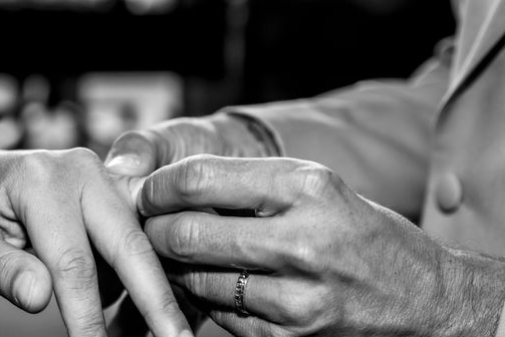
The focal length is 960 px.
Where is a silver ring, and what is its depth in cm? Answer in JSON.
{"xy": [241, 293], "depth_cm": 41.8}
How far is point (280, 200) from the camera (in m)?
0.397
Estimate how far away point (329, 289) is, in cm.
40.5
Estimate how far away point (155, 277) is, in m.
0.434
